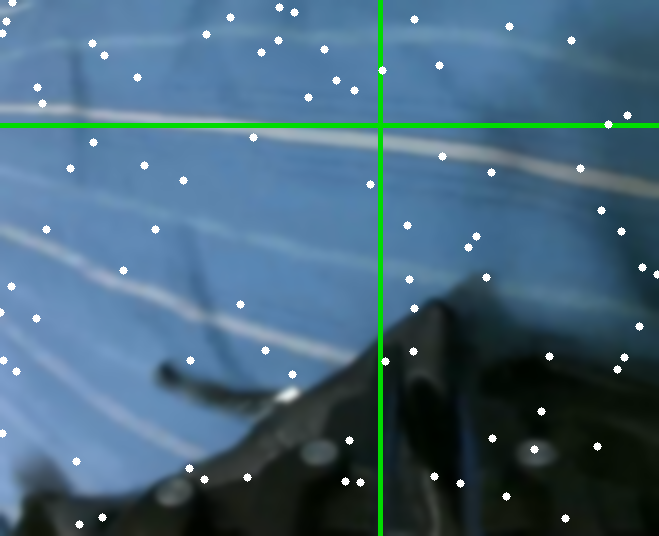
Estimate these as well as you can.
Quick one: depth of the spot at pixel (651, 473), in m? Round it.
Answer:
Depth: 0.06 m.
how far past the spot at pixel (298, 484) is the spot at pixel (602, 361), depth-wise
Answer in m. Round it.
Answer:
About 0.07 m further away.
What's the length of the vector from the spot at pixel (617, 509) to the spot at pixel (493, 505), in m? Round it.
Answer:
0.02 m or so.
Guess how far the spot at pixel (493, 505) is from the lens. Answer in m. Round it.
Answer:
Depth: 0.06 m.
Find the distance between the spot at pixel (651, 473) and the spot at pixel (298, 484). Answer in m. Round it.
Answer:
About 0.06 m, straight-line.
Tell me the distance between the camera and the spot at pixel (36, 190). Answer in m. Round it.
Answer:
I'd say 0.24 m.
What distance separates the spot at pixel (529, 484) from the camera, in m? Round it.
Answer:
Estimated at 0.06 m.
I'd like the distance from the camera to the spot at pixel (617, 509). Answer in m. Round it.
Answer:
Maybe 0.05 m.
